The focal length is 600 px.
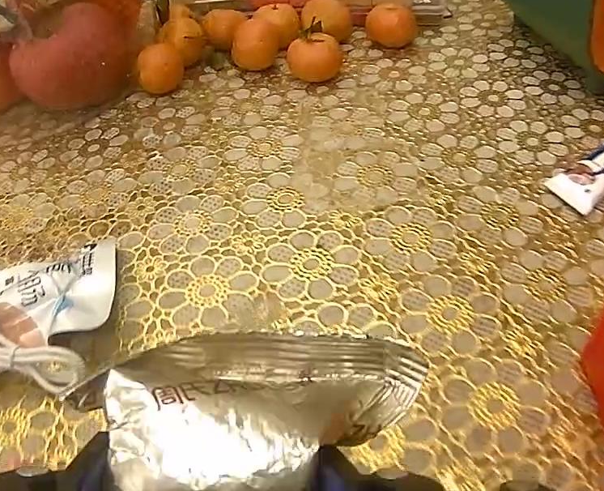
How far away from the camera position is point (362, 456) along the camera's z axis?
21.2 cm

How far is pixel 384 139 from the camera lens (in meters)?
0.34

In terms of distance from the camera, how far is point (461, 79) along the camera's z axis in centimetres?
37.7

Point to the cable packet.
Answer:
(18, 312)

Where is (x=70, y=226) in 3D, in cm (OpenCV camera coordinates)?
(-12.5, -1.2, 31.2)

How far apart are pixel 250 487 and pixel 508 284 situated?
0.19m

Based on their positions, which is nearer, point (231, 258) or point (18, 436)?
point (18, 436)

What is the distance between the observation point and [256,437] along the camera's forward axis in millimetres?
112

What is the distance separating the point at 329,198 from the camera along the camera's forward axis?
30.8cm

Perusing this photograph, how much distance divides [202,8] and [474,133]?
0.733 feet

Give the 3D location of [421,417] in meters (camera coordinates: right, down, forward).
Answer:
(0.047, 0.064, 0.221)

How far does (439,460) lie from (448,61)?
0.915ft

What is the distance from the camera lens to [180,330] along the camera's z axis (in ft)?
0.85

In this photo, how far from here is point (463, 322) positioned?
0.25m

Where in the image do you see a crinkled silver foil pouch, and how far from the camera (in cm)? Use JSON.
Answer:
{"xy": [228, 425], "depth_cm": 11.2}

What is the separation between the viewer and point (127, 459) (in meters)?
0.11

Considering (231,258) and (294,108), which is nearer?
(231,258)

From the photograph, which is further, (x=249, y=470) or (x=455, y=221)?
(x=455, y=221)

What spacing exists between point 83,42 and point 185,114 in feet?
0.27
